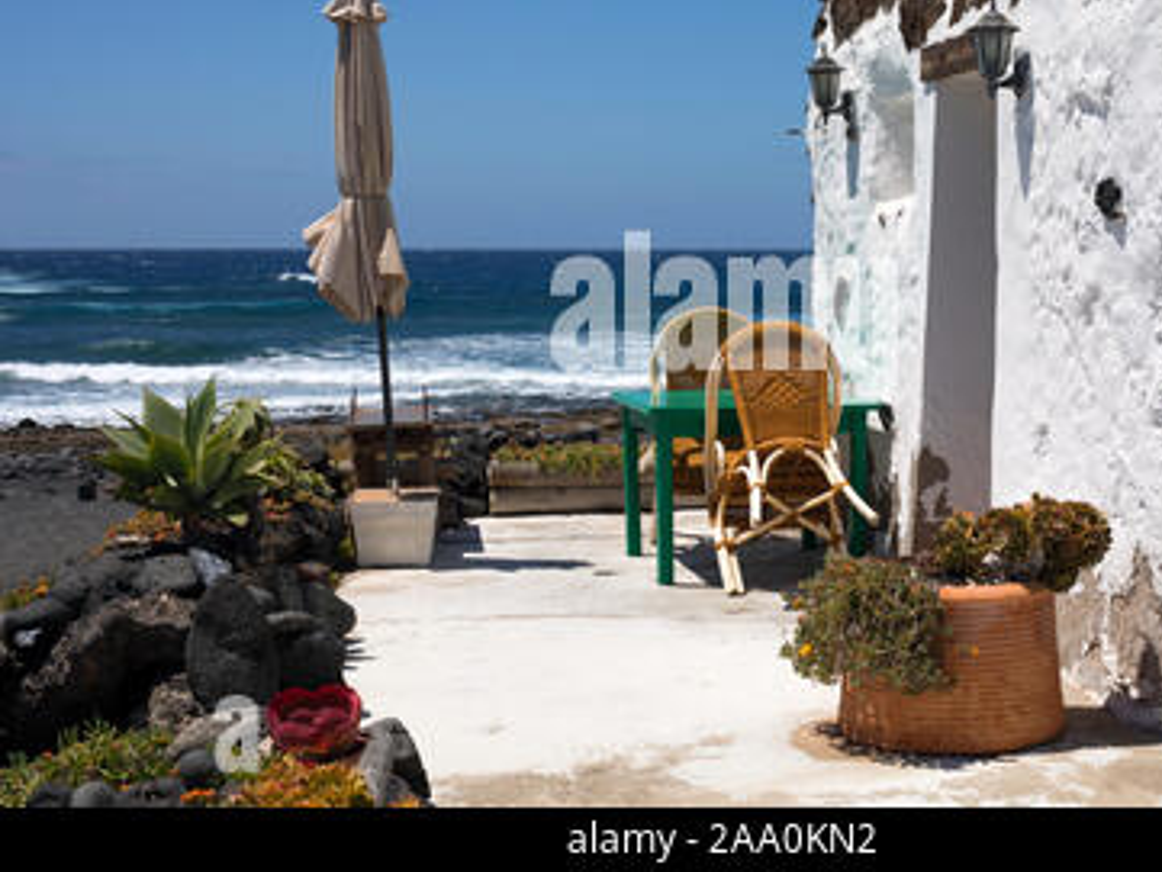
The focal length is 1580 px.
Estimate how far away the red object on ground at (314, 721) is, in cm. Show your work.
Edges: (265, 717), (362, 717)
Real size ≈ 23.7 cm
Apparent size = 362 − 265 = 97 px
Depth = focal length × real size / apparent size = 1580 × 23.7 / 97 = 386.0 cm
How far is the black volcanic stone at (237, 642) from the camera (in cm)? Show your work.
Edges: (231, 575), (231, 696)
Real size ≈ 33.8 cm
Apparent size = 696 − 575 = 121 px
Depth = focal length × real size / apparent size = 1580 × 33.8 / 121 = 441.4 cm
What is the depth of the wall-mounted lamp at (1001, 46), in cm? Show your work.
Edges: (993, 5), (1014, 93)
Real size ≈ 31.0 cm
Apparent size = √((1014 − 993)² + (93 − 5)²) = 90 px
Depth = focal length × real size / apparent size = 1580 × 31.0 / 90 = 544.2 cm
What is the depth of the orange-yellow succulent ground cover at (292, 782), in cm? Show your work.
Edges: (230, 796), (369, 796)
Real size ≈ 30.3 cm
Apparent size = 369 − 230 = 139 px
Depth = focal length × real size / apparent size = 1580 × 30.3 / 139 = 344.4 cm
